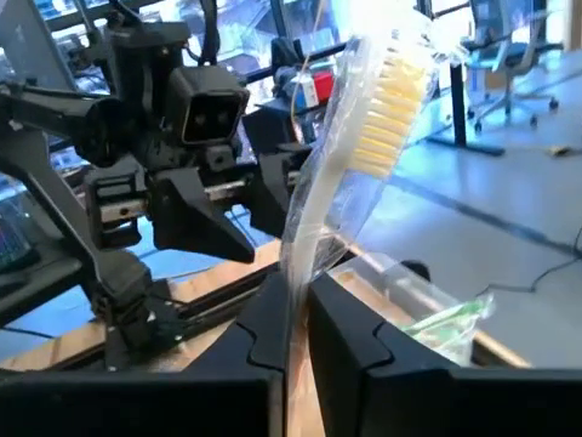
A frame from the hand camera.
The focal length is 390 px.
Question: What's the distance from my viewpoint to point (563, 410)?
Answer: 37 millimetres

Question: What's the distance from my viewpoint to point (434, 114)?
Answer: 3899 millimetres

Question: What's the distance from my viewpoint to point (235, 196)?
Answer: 300 millimetres

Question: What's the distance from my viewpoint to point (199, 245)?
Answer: 252 millimetres

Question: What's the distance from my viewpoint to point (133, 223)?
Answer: 273 millimetres

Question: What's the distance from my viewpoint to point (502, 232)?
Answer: 2127 millimetres

